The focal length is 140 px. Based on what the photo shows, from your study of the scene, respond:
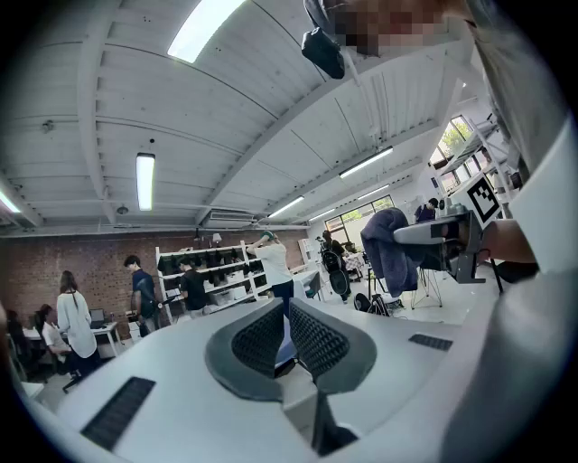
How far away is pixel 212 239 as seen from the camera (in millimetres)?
3079

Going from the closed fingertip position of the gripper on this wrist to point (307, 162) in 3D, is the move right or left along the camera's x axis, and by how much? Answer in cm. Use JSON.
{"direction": "right", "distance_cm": 41.3}

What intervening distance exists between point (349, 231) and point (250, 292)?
4.278 m

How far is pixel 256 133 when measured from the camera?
1.569 m

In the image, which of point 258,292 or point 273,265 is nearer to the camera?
point 273,265

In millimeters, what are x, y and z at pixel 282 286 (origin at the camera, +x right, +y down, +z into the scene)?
(-53, 750, 1834)

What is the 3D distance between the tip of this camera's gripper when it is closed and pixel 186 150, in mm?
2170

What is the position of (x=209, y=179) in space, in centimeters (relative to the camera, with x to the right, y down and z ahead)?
(-134.9, -93.4, 212.6)

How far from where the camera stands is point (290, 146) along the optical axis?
1977 millimetres

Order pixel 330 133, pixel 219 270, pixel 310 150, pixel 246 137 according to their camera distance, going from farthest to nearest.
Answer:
pixel 219 270, pixel 310 150, pixel 330 133, pixel 246 137

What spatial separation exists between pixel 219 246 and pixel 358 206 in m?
5.002

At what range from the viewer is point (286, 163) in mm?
2369

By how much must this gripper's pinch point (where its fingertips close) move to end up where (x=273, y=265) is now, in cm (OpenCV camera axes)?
(-18.5, 39.8, 173.3)

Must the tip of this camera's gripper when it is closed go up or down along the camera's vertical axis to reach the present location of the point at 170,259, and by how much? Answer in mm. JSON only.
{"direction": "down", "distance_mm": 441}

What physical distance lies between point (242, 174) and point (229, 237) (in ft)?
7.076

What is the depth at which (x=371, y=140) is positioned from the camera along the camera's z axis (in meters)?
2.147

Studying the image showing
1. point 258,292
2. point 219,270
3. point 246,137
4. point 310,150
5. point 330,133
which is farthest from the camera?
point 258,292

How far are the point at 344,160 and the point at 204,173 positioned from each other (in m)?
2.817

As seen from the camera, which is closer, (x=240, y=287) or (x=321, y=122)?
(x=321, y=122)

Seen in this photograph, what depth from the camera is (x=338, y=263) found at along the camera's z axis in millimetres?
2389

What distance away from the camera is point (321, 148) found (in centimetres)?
218.8

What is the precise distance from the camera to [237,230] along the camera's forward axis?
13.544 feet

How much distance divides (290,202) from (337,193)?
6.431 feet

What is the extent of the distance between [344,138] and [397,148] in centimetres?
173.0

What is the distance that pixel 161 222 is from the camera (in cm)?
262.4

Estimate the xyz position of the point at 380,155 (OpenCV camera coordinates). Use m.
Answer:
(1.816, -1.474, 2.114)
